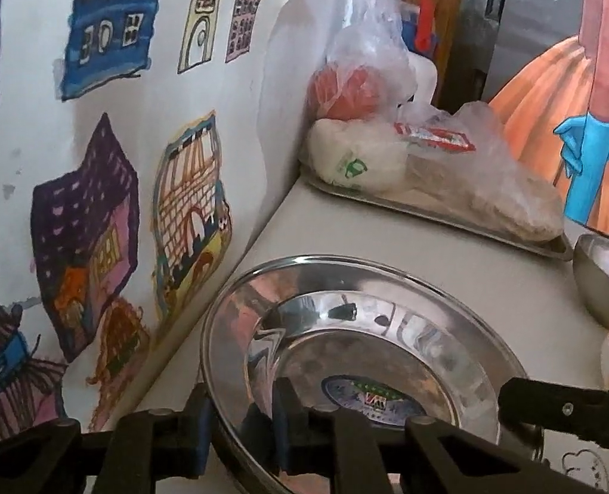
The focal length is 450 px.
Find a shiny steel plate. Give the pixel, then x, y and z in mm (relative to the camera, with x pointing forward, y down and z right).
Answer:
[364,328], at (218, 40, 30)

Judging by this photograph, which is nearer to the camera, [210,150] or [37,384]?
[37,384]

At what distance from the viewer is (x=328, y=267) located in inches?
8.65

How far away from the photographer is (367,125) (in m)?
0.410

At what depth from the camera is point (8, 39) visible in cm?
6.9

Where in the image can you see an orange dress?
(608,113)

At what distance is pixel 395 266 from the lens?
1.133 ft

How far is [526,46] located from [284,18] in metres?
0.611

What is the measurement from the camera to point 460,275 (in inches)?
13.98

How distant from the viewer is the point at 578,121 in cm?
71.2

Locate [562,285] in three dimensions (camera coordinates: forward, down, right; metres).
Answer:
(0.383, 0.031, 0.255)

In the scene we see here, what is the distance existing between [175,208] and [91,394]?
86mm

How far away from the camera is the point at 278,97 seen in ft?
1.054

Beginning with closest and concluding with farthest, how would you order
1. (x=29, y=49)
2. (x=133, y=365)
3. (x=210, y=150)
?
(x=29, y=49), (x=133, y=365), (x=210, y=150)

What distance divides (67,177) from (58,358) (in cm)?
5.5

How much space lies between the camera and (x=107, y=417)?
0.161 meters

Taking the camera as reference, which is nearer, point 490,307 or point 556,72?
point 490,307

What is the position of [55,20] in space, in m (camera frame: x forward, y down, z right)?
(0.081, -0.054, -0.054)

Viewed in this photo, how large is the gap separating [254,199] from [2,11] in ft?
0.739
